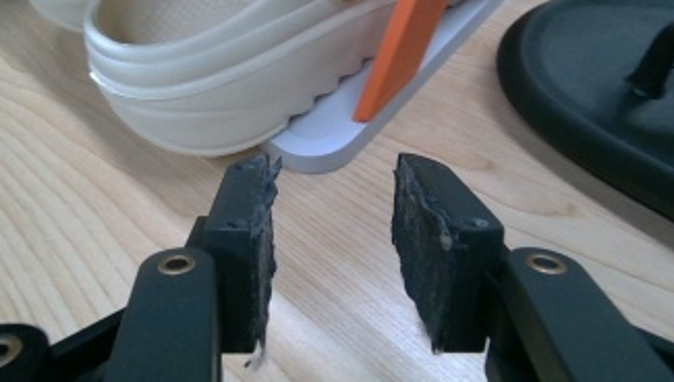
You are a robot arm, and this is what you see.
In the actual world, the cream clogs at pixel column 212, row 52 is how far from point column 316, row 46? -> roughly 1.7 inches
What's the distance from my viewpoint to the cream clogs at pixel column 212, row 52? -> The depth is 5.9 inches.
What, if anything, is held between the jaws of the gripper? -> Nothing is held between the jaws of the gripper.
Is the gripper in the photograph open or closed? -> The gripper is open.
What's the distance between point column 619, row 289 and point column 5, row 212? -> Somewhere around 9.8 inches.
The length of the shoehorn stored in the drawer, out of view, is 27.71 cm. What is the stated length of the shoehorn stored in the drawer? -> The stated length of the shoehorn is 27.71 cm.
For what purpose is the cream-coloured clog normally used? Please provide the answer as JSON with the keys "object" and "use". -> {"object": "cream-coloured clog", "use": "worn on the foot as footwear"}
